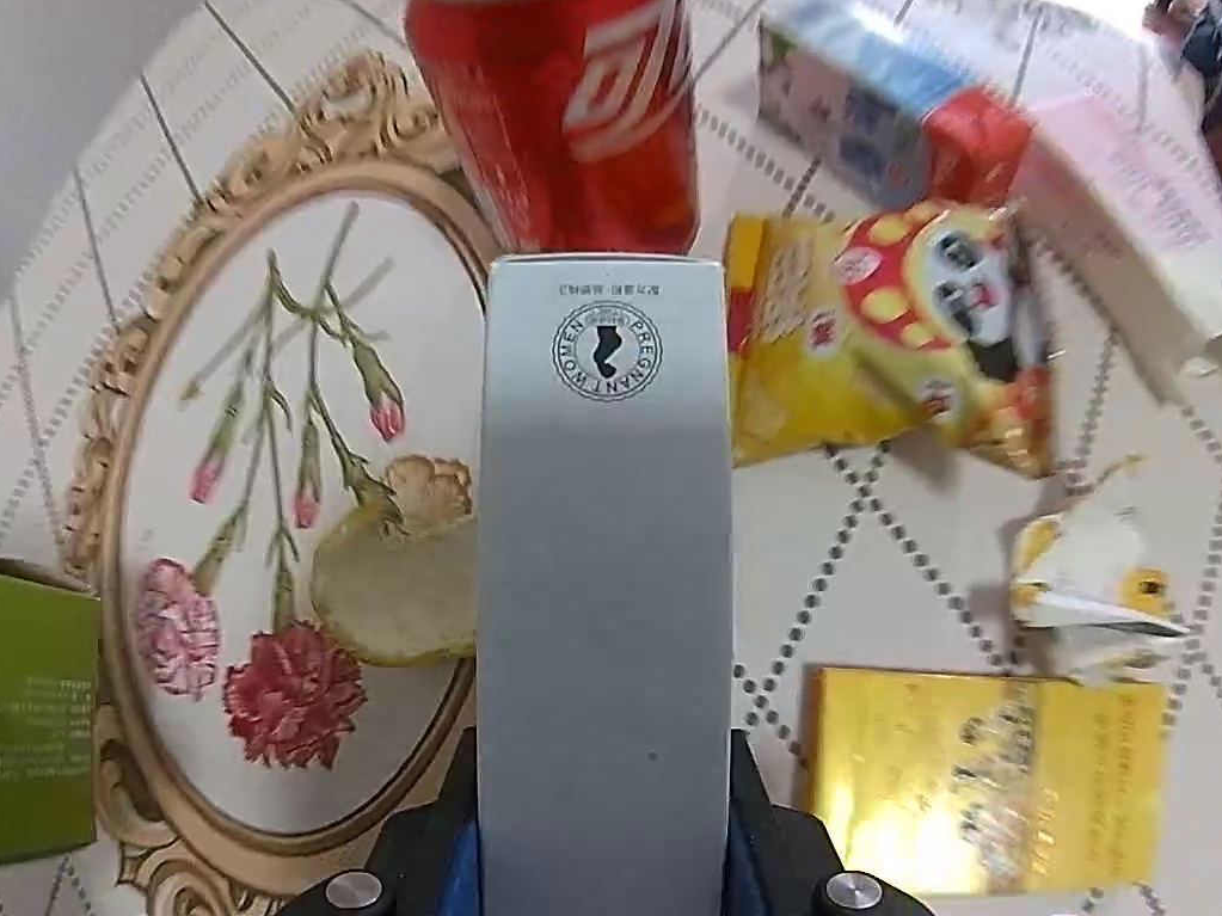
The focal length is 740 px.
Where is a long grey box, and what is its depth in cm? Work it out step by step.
Pixel: (605, 612)
Endpoints: (477, 615), (732, 615)
Size in pixels = 732 - 477 = 255 px
True size ≈ 3.3 cm
Depth = focal length × true size / size in pixels = 740 × 3.3 / 255 = 9.6 cm
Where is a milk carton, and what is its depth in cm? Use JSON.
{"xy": [883, 110], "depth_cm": 18.5}
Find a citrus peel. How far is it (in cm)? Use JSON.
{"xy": [393, 600], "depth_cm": 20.8}
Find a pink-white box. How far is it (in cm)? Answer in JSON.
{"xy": [1146, 241], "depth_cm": 16.9}
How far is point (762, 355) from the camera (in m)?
0.195
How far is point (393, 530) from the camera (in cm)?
21.4
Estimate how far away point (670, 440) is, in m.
0.094
